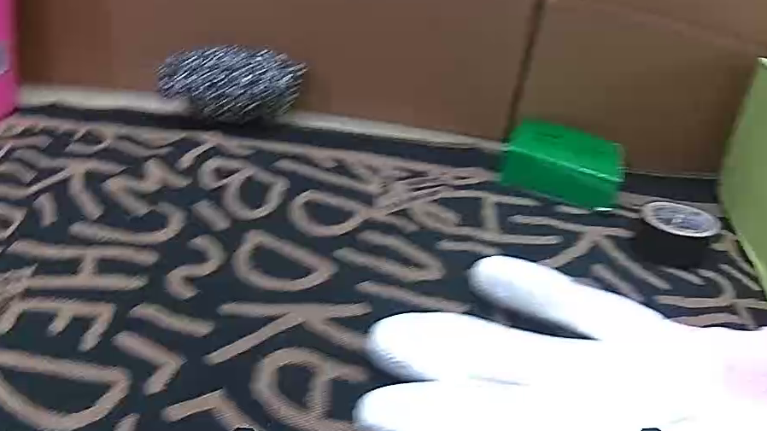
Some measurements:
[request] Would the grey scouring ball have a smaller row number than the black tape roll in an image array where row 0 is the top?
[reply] yes
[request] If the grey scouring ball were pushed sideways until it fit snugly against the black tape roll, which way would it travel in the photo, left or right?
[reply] right
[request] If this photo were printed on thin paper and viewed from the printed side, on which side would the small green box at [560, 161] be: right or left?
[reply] right
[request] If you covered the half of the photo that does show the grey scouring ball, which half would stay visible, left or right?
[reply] right
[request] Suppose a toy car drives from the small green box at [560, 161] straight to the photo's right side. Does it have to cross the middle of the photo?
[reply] no
